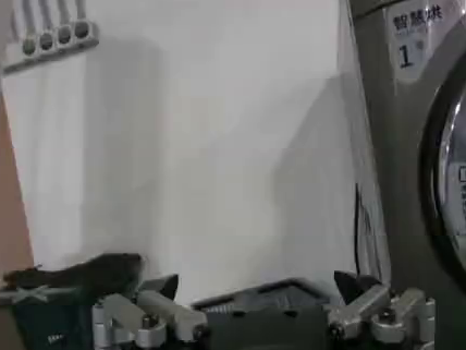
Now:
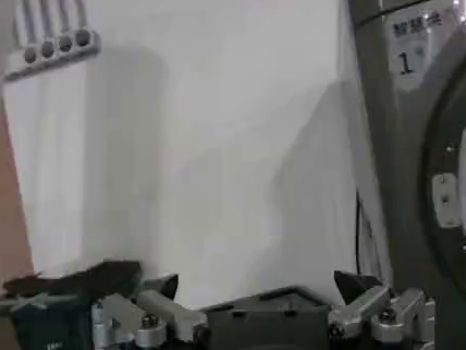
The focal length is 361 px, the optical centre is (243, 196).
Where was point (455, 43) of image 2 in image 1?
[455, 35]
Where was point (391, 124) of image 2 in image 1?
[390, 117]
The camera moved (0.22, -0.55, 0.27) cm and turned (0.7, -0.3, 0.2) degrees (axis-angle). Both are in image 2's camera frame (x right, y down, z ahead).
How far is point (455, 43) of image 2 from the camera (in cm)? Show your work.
Match in image 1: (455, 35)
Lens distortion: small
With the camera's turn undone = (455, 35) rotated by (-0.7, 0.3, -0.2) degrees = (456, 39)
Parallax in y = 39 − 43 = -4 px, too small to triangulate
Depth by eye ≈ 53.8 cm
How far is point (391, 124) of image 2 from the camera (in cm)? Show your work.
Match in image 1: (390, 117)
Lens distortion: small
With the camera's turn undone = (390, 117) rotated by (-0.7, 0.3, -0.2) degrees = (392, 121)
Parallax in y = 121 − 124 = -3 px, too small to triangulate
Depth by eye ≈ 58.7 cm
